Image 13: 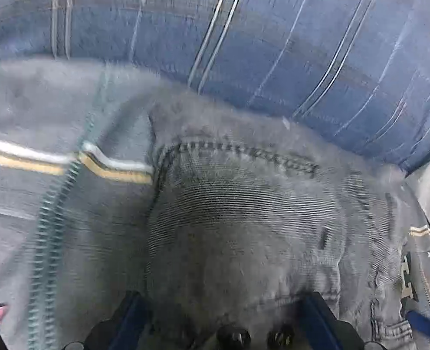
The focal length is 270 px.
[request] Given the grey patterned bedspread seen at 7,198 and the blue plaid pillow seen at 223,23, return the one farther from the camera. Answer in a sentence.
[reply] It's the blue plaid pillow.
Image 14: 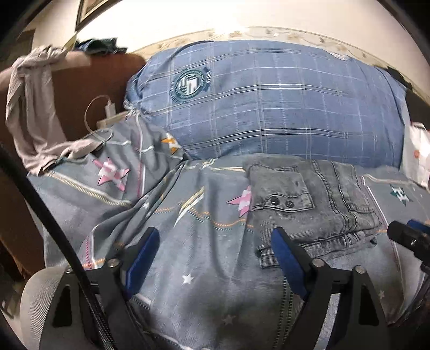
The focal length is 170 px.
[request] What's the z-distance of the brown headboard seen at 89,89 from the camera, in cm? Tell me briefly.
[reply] 37.4cm from the camera.
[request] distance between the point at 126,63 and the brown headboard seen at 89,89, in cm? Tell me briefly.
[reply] Straight line: 22.5cm.
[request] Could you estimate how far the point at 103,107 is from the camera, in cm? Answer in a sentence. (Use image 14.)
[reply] It's 45.8cm away.
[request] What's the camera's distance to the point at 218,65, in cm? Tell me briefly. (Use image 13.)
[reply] 27.7cm, roughly.
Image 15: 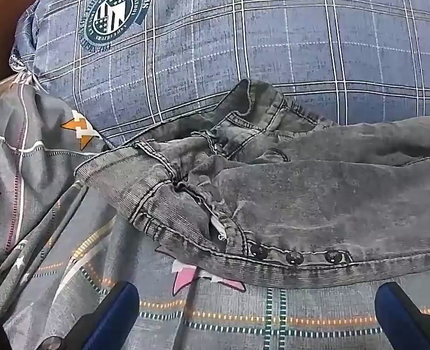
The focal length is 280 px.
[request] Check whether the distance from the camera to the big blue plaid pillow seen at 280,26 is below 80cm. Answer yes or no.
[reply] yes
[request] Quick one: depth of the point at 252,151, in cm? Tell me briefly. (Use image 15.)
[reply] Depth: 35.8cm.
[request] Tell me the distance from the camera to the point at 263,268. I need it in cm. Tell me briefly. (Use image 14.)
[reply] 19.1cm, roughly.
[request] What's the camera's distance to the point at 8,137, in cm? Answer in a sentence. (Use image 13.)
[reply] That's 15.4cm.
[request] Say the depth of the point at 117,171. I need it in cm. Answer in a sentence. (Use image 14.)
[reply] It's 35.1cm away.
